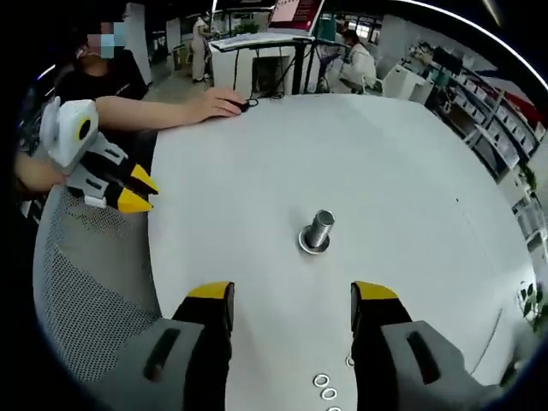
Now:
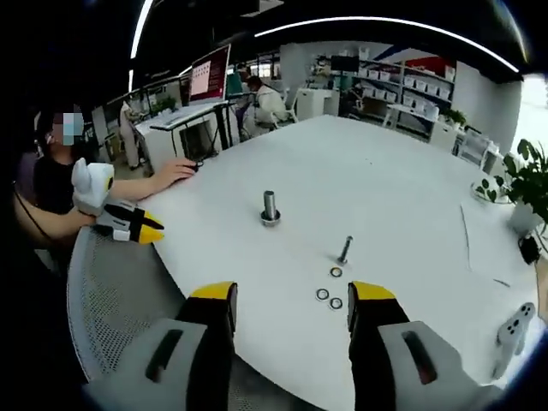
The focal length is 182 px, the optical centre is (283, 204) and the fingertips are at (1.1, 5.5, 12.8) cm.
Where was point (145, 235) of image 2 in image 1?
[124, 204]
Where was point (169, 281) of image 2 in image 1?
[148, 265]
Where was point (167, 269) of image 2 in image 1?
[149, 251]
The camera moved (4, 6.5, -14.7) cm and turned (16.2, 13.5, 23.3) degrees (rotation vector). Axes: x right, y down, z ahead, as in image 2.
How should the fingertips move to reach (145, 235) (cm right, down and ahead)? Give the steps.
In image 1: (124, 204)
Lens distortion: too large to triangulate
Estimated depth ≈ 23.7 cm
Right of the camera ≈ -23.4 cm
Down from the camera ≈ 5.1 cm
Offset = (right, down, depth) − fingertips = (-23.4, 5.1, 23.7) − (1.1, 5.5, 12.8) = (-24.5, -0.4, 10.9) cm
Between the fingers? no
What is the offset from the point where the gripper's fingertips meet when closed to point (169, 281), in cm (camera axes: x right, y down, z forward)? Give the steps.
In image 1: (148, 265)
Lens distortion: too large to triangulate
Estimated depth ≈ 24.9 cm
Right of the camera ≈ -20.0 cm
Down from the camera ≈ 13.3 cm
Offset = (right, down, depth) − fingertips = (-20.0, 13.3, 24.9) − (1.1, 5.5, 12.8) = (-21.1, 7.8, 12.1) cm
Between the fingers? no
